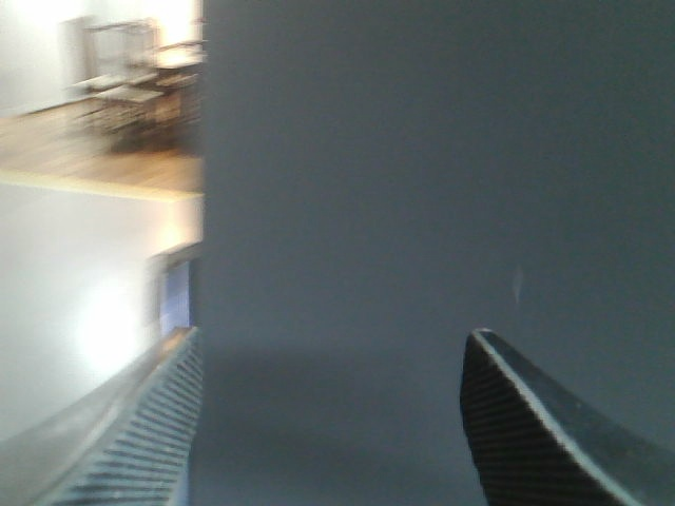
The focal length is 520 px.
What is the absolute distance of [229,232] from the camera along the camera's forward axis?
339mm

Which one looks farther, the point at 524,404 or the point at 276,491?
the point at 276,491

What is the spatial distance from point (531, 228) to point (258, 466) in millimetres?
260

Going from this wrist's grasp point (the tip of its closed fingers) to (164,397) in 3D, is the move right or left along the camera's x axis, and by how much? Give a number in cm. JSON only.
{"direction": "left", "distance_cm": 3.0}

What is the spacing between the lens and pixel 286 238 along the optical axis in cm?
33.8

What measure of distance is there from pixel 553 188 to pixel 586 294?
0.237ft

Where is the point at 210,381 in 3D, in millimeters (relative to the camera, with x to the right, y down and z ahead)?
(-86, 103, 374)

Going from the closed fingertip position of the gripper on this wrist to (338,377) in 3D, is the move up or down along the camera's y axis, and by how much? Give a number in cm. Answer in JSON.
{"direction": "down", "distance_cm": 7.0}

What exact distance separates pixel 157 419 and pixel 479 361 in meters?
0.06

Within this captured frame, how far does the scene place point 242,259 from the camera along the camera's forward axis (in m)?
0.34

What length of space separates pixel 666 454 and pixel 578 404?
0.052 feet

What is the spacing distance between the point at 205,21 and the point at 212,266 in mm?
149

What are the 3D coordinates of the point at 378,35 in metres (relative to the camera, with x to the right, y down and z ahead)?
(0.026, -0.113, 0.297)

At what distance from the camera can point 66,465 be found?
0.07 m

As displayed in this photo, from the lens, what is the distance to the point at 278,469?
39.5 cm

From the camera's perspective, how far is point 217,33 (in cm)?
30.0

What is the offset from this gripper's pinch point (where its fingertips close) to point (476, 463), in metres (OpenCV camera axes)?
(0.030, 0.018, -0.008)

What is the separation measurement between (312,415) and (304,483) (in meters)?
0.06

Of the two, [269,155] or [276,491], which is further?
[276,491]

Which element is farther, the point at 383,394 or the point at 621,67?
the point at 383,394

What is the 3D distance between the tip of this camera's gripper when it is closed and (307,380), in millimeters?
260

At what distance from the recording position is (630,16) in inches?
10.86

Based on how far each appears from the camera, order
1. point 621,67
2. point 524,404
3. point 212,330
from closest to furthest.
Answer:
1. point 524,404
2. point 621,67
3. point 212,330

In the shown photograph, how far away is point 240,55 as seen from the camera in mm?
302

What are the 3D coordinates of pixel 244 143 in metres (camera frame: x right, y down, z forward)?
(-0.053, -0.055, 0.318)

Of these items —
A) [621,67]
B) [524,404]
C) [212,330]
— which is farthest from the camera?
[212,330]

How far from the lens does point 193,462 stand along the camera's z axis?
0.40 m
